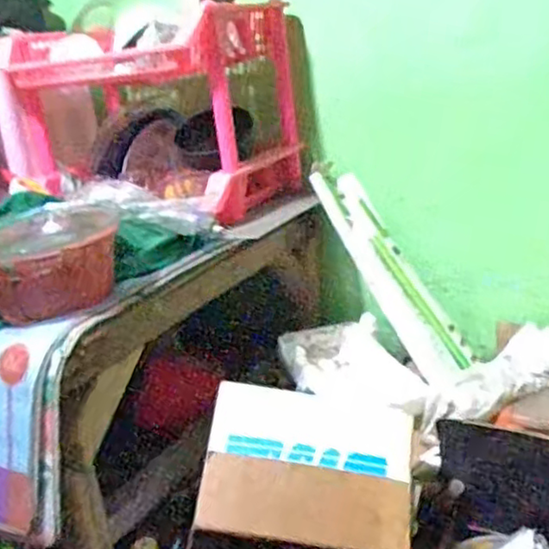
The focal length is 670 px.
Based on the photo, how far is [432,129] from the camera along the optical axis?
1284 millimetres

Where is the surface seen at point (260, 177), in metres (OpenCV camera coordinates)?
(-0.025, -0.171, 1.178)

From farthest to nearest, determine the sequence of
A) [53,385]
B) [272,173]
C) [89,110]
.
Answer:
1. [89,110]
2. [272,173]
3. [53,385]

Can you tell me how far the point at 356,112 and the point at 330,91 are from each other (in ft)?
0.211

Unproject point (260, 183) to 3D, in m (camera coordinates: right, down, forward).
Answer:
(-0.025, -0.161, 1.177)

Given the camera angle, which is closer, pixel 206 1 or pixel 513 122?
pixel 206 1

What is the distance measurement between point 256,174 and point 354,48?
1.089 ft

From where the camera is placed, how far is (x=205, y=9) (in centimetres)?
101.5

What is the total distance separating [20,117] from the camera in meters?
1.243

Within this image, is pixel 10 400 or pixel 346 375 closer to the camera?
pixel 10 400

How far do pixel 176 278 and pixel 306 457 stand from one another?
312 mm

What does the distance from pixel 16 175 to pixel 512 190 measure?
3.029ft

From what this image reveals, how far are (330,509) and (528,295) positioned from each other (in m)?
0.637

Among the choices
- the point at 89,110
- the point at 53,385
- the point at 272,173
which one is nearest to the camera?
the point at 53,385

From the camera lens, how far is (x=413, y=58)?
4.111 ft

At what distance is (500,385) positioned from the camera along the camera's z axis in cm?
112.5

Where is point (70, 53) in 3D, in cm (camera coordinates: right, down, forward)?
(-38.9, -42.2, 127.2)

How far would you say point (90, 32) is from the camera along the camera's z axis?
1202mm

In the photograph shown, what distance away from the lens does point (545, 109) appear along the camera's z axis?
3.922 ft

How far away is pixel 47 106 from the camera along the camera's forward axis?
1260 mm

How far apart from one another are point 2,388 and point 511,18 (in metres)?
1.022

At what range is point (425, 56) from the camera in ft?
4.093

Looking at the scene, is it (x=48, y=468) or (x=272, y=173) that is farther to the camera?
(x=272, y=173)
